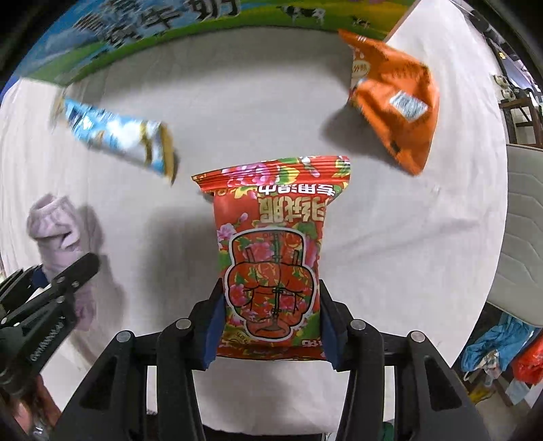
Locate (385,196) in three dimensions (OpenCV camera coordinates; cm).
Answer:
(9.2, -2.6, 15.4)

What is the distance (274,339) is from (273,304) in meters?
0.019

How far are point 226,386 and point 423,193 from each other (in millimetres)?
295

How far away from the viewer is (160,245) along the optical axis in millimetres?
168

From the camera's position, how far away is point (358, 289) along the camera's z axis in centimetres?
16.0

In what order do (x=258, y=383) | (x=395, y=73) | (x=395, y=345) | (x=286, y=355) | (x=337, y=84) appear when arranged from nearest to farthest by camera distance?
(x=395, y=345) → (x=286, y=355) → (x=395, y=73) → (x=337, y=84) → (x=258, y=383)

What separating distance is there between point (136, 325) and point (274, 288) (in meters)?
0.207

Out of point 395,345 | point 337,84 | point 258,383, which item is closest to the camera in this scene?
point 395,345

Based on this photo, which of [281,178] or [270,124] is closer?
[281,178]

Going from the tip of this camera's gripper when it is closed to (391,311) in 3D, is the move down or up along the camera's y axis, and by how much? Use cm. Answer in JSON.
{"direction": "down", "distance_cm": 4.2}

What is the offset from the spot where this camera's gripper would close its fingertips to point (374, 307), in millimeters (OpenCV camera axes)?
(89, 35, 33)

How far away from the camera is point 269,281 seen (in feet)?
0.296

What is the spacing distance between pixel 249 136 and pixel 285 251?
0.112 meters

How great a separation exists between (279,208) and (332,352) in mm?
66

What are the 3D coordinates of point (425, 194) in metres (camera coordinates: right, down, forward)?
(0.137, -0.030, 0.151)

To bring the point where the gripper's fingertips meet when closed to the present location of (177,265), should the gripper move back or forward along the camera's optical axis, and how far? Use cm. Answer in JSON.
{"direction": "forward", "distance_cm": 4.0}

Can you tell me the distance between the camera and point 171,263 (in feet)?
0.556

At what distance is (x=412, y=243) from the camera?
154mm

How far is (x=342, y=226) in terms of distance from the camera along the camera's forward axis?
15.7 cm

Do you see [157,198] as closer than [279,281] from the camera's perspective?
No

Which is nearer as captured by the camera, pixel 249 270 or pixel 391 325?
pixel 249 270

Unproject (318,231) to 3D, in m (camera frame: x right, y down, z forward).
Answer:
(0.020, 0.001, 0.094)

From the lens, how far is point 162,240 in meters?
0.167

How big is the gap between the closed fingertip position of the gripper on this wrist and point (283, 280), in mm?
42

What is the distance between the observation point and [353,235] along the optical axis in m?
0.157

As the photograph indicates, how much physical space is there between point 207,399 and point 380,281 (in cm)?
26.2

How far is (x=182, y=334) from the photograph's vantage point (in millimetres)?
64
